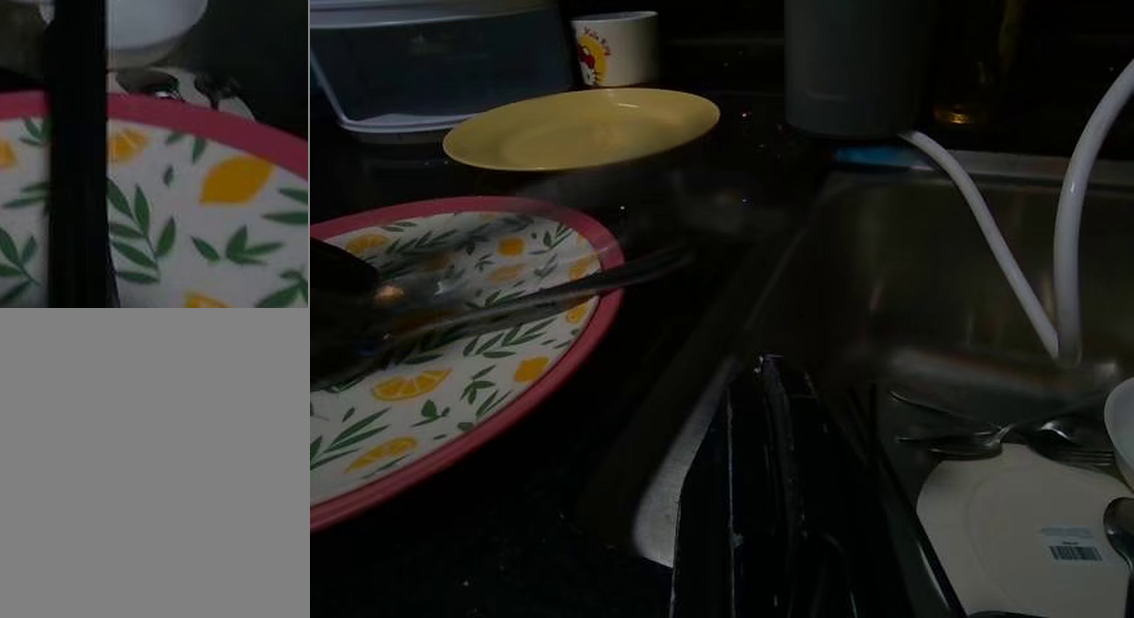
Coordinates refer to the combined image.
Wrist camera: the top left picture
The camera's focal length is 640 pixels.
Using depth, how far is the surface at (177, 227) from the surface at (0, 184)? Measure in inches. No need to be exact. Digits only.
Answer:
2
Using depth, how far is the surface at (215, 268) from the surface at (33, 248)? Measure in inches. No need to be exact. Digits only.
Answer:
2
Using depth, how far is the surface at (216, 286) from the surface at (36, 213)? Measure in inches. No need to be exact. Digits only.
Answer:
2
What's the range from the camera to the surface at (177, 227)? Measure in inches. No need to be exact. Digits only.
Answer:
6
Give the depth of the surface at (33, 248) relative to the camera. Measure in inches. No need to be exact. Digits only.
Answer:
6
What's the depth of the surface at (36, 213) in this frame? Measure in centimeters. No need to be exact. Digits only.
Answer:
16
